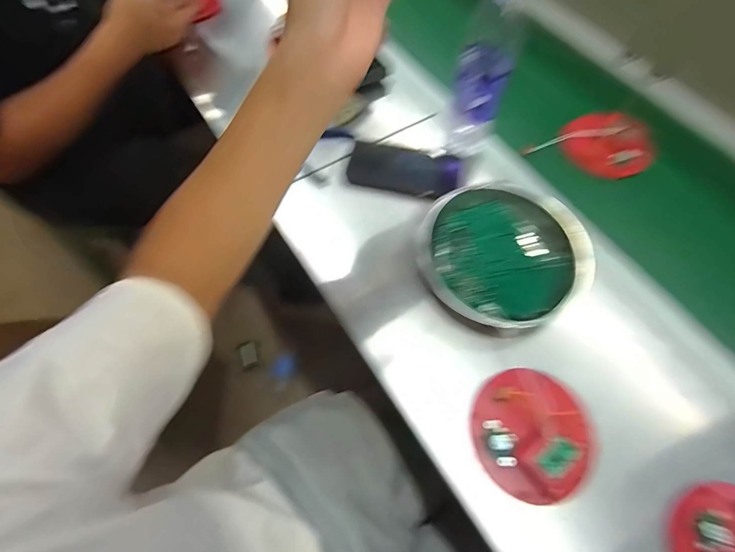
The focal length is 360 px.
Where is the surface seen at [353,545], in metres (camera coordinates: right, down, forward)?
(-0.015, 0.310, 0.428)

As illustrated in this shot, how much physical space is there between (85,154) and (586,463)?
3.031ft

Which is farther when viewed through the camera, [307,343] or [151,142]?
[307,343]

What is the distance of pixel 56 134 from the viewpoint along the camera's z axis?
2.136 feet

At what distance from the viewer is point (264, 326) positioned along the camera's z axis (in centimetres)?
117.7

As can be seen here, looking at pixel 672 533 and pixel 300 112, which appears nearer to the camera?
pixel 300 112

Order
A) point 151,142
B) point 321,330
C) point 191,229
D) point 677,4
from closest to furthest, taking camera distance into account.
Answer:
1. point 191,229
2. point 677,4
3. point 151,142
4. point 321,330

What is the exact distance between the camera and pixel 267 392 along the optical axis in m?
1.143

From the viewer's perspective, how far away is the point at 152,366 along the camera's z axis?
255 mm

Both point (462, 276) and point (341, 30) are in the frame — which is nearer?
point (341, 30)

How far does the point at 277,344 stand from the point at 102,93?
76.7cm

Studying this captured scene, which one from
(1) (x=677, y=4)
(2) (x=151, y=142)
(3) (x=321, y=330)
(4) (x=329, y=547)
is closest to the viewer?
(4) (x=329, y=547)

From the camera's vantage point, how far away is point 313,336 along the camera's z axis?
115.3 cm

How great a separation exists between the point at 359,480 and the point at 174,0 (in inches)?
30.46

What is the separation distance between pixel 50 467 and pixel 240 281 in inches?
40.85

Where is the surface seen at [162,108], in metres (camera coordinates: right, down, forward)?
(-0.394, -0.323, 0.719)

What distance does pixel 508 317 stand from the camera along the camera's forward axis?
38.7 centimetres

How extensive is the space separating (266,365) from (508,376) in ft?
3.043

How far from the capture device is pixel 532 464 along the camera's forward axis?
13.30 inches

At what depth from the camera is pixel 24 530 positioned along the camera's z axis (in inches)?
6.10

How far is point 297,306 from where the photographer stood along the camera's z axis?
1169mm

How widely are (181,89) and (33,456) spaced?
2.398 feet

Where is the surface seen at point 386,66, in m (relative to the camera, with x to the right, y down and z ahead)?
(0.032, -0.344, 0.590)
